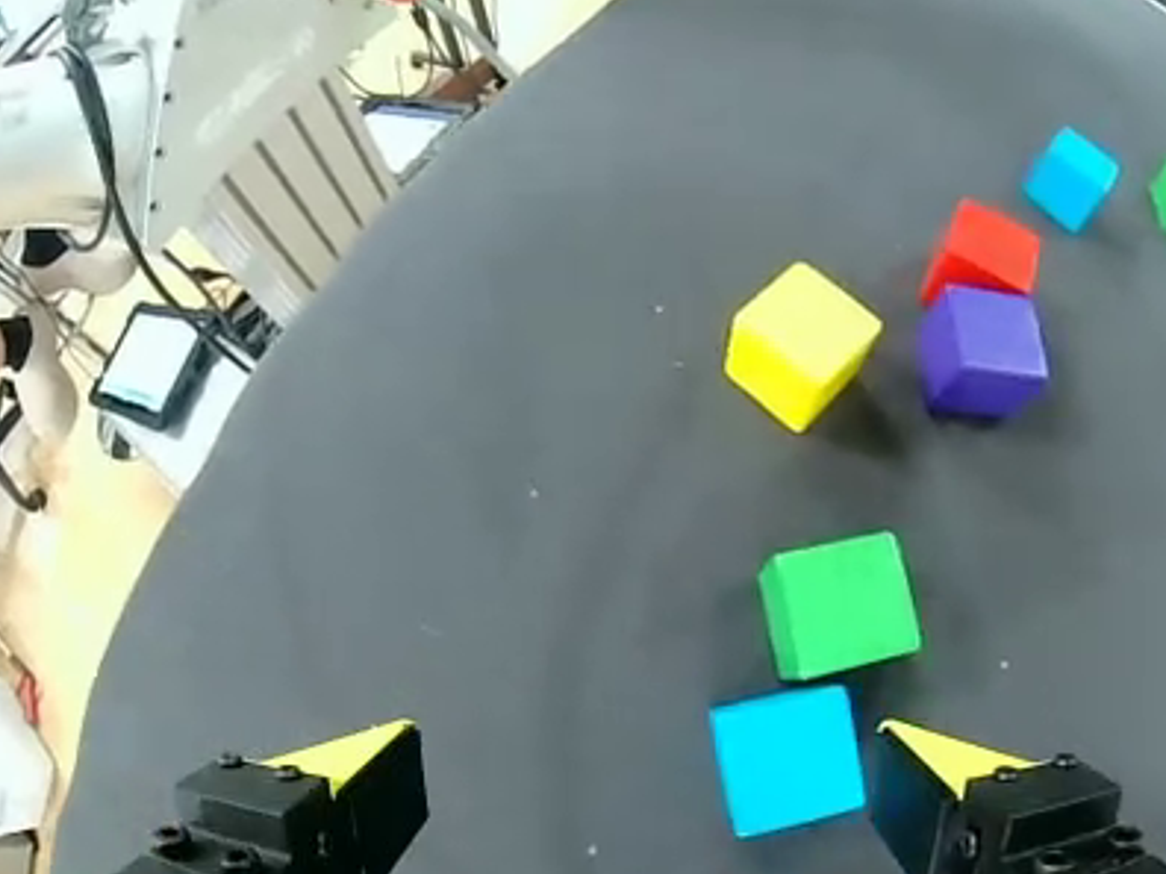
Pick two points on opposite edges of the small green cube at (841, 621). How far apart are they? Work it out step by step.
Physical span ≈ 2.9 cm
Endpoints: (824, 545), (853, 668)
Apparent span = √((853 - 824)² + (668 - 545)²) = 126 px
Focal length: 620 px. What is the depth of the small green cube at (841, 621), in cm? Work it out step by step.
Distance from the camera = focal length × physical span / apparent span = 620 × 2.9 / 126 = 14.3 cm
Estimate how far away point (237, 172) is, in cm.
34.2
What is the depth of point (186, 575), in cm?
17.2
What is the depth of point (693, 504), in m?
0.177
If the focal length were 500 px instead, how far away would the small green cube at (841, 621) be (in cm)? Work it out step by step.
Distance from the camera = focal length × physical span / apparent span = 500 × 2.9 / 126 = 11.5 cm
